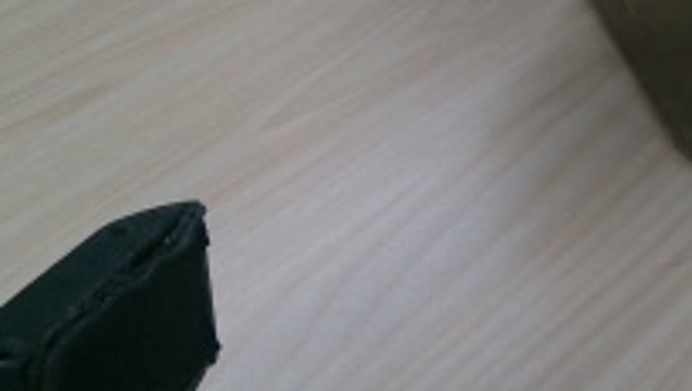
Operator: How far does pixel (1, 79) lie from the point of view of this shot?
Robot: Approximately 12.0 inches.
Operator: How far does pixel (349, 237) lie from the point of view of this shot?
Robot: Approximately 9.8 inches.
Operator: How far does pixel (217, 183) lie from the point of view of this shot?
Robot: Approximately 10.5 inches.
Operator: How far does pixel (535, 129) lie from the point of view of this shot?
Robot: Approximately 10.3 inches.
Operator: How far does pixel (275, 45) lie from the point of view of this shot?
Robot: Approximately 11.7 inches.
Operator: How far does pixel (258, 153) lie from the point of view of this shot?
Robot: Approximately 10.7 inches.
